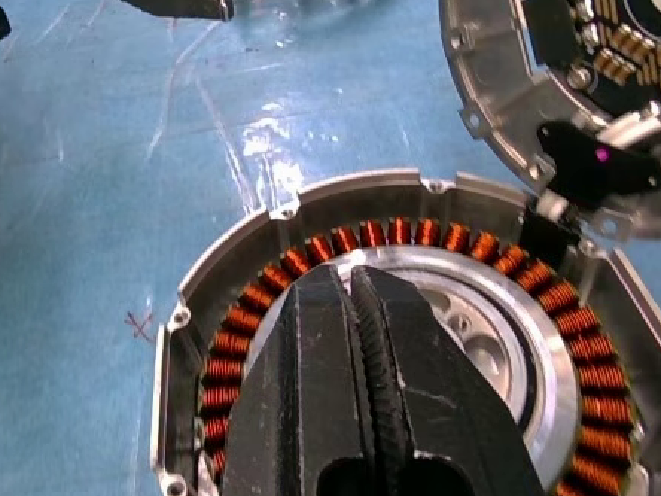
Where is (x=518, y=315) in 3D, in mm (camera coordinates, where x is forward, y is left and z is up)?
(118, -36, -13)

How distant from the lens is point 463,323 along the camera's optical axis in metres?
0.119

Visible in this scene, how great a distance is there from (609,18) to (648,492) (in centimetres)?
8.6

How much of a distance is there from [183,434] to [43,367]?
0.060 m

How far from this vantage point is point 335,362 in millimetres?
70

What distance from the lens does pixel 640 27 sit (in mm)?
111

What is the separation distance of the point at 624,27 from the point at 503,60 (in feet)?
0.073

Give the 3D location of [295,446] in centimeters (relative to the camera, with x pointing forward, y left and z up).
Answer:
(6.1, 0.4, -2.1)

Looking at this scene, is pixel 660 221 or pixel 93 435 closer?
pixel 660 221

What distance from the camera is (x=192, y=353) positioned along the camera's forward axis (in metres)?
0.125

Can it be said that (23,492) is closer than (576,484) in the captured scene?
No

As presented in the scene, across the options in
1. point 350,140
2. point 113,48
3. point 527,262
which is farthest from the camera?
point 113,48

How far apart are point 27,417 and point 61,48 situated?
0.180 m

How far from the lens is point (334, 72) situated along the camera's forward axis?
0.735 feet

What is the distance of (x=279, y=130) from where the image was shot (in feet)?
0.672

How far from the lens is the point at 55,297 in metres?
0.165

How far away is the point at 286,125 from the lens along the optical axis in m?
0.206

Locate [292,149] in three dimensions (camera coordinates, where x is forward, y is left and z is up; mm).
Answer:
(198, 13, 33)

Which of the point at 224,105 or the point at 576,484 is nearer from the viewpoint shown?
the point at 576,484

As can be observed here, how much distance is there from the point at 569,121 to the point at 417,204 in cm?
3.7

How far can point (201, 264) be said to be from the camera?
0.128 m

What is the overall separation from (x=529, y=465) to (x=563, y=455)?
46 mm

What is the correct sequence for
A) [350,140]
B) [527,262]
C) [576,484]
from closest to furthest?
[576,484] → [527,262] → [350,140]
